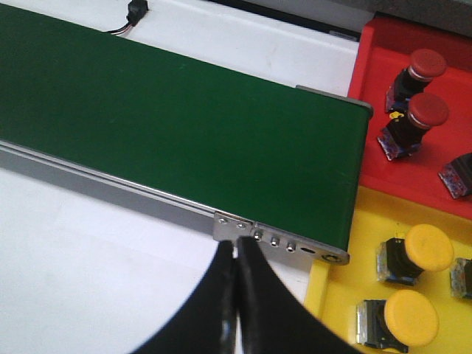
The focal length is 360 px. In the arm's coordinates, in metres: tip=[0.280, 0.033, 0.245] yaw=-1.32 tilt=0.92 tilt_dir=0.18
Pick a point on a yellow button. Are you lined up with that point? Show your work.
Yellow button: at (411, 321)
Spot straight below the gripper: (219, 348)
Offset right in the picture ~ 0.132 m
Offset up in the picture ~ 0.009 m
Picture right, in the arm's axes = (cos(yaw), sin(yaw)) = (cos(-1.32), sin(-1.32)) = (0.248, -0.969)
Picture up, in the arm's axes = (-sin(yaw), cos(yaw)) = (0.969, 0.248)
Move = offset right * picture right + offset up * picture up = 0.132 * (0.248, -0.969) + 0.009 * (0.969, 0.248) = (0.041, -0.126) m
Target = tip + move = (0.280, 0.033) + (0.041, -0.126) = (0.321, -0.093) m
Distance to move = sqrt(0.041**2 + (-0.126)**2) = 0.133 m
Lined up (within 0.02 m)? 0.133 >= 0.02, so no
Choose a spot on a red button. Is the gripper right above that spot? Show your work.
Red button: at (428, 63)
Spot straight below the gripper: (219, 348)
Offset right in the picture ~ 0.210 m
Offset up in the picture ~ 0.255 m
Picture right, in the arm's axes = (cos(yaw), sin(yaw)) = (cos(-1.32), sin(-1.32)) = (0.248, -0.969)
Picture up, in the arm's axes = (-sin(yaw), cos(yaw)) = (0.969, 0.248)
Move = offset right * picture right + offset up * picture up = 0.210 * (0.248, -0.969) + 0.255 * (0.969, 0.248) = (0.299, -0.140) m
Target = tip + move = (0.280, 0.033) + (0.299, -0.140) = (0.579, -0.107) m
Distance to move = sqrt(0.299**2 + (-0.140)**2) = 0.330 m
Lined up (within 0.02 m)? 0.330 >= 0.02, so no
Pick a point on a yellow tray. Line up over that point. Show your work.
Yellow tray: at (384, 217)
Spot straight below the gripper: (219, 348)
Offset right in the picture ~ 0.167 m
Offset up in the picture ~ 0.118 m
Picture right, in the arm's axes = (cos(yaw), sin(yaw)) = (cos(-1.32), sin(-1.32)) = (0.248, -0.969)
Picture up, in the arm's axes = (-sin(yaw), cos(yaw)) = (0.969, 0.248)
Move = offset right * picture right + offset up * picture up = 0.167 * (0.248, -0.969) + 0.118 * (0.969, 0.248) = (0.156, -0.133) m
Target = tip + move = (0.280, 0.033) + (0.156, -0.133) = (0.436, -0.100) m
Distance to move = sqrt(0.156**2 + (-0.133)**2) = 0.205 m
Lined up before the move (within 0.02 m)? 0.205 >= 0.02, so no
